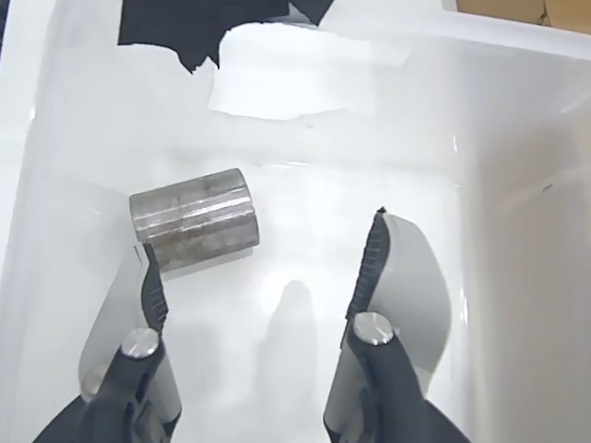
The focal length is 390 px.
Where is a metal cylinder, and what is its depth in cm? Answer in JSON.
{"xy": [203, 218], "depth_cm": 16.9}
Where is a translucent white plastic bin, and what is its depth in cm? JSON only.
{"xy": [520, 144], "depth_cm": 15.6}
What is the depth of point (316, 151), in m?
0.204
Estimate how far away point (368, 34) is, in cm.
12.5
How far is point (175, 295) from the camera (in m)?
0.192
